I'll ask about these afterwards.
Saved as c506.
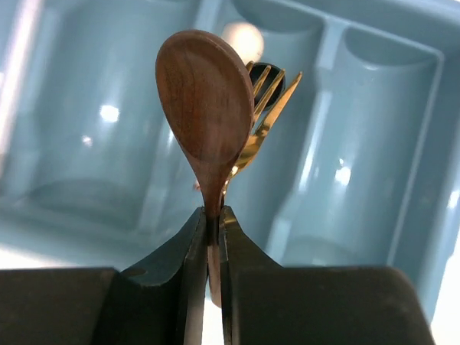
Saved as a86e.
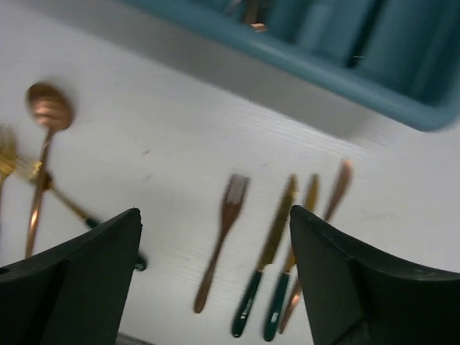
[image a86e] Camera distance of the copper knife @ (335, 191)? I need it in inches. Seen from the camera, the copper knife @ (335, 191) lies at a depth of 13 inches.
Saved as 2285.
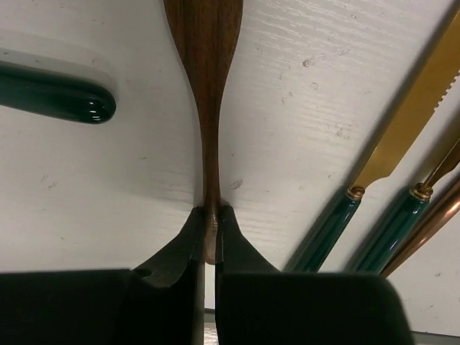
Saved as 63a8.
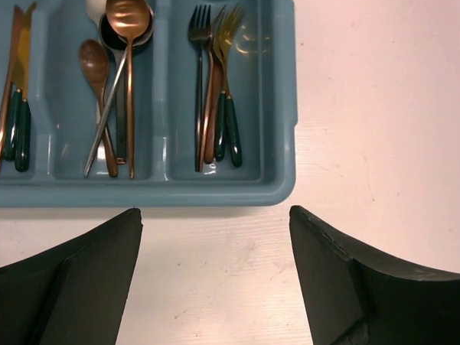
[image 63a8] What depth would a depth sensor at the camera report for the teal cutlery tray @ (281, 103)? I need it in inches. The camera is separated from the teal cutlery tray @ (281, 103) by 12 inches.
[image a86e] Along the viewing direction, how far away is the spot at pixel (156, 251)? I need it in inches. The depth of the spot at pixel (156, 251) is 13 inches.
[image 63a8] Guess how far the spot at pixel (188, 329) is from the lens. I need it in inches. Measured from the camera, the spot at pixel (188, 329) is 14 inches away.
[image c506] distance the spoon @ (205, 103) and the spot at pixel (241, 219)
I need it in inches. A string stretched from the spoon @ (205, 103) to the spot at pixel (241, 219) would measure 9 inches.
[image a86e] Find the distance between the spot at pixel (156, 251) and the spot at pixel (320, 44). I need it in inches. The distance separating the spot at pixel (156, 251) and the spot at pixel (320, 44) is roughly 11 inches.
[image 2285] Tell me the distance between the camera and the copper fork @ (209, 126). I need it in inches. The copper fork @ (209, 126) appears at a camera distance of 4 inches.
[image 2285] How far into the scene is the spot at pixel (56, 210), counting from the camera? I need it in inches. Measured from the camera, the spot at pixel (56, 210) is 6 inches away.
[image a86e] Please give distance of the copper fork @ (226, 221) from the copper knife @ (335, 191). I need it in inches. The actual distance between the copper fork @ (226, 221) and the copper knife @ (335, 191) is close to 5 inches.
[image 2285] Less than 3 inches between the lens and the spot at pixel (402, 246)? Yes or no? No.
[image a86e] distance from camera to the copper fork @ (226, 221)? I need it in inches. Along the camera's viewing axis, the copper fork @ (226, 221) is 13 inches out.
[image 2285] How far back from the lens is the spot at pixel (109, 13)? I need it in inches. From the lens, the spot at pixel (109, 13) is about 4 inches away.
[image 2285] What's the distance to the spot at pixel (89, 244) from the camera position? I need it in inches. The camera is separated from the spot at pixel (89, 244) by 6 inches.
